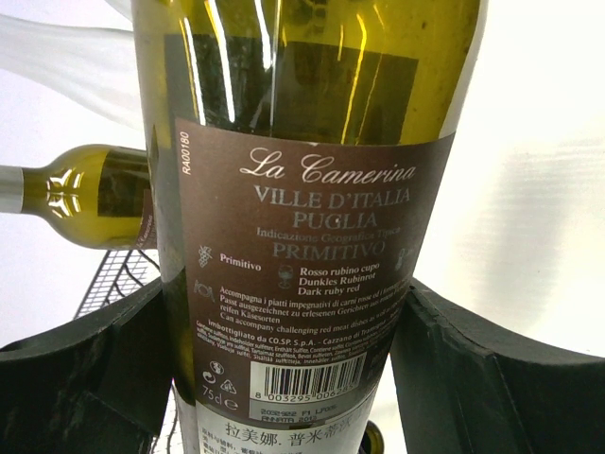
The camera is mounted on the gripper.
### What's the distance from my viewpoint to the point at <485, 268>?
24.1 centimetres

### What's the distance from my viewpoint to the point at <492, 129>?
24.0 centimetres

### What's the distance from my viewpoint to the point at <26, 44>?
25.3 centimetres

